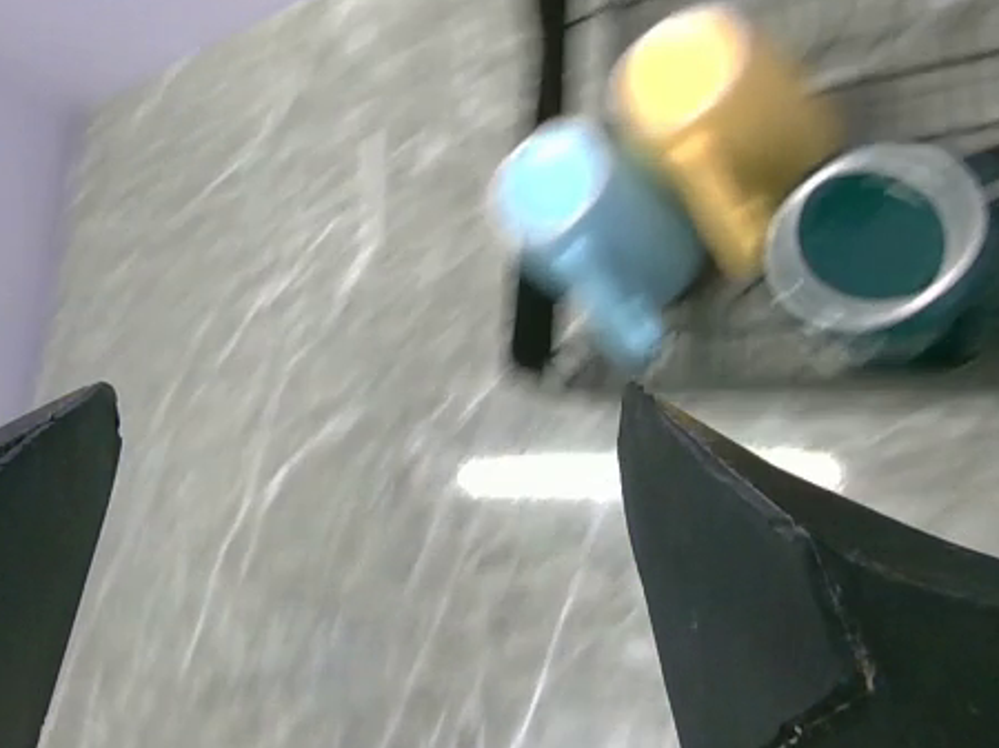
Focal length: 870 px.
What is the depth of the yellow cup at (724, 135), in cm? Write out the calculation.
True span ≈ 7.5 cm
Edges: (669, 176), (803, 78)
Span in pixels = √((803 - 669)² + (176 - 78)²) = 166 px
Distance from the camera = focal length · true span / span in pixels = 870 · 7.5 / 166 = 39.3 cm
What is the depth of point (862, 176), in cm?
34.2
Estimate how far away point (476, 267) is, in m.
0.597
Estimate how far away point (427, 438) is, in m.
0.585
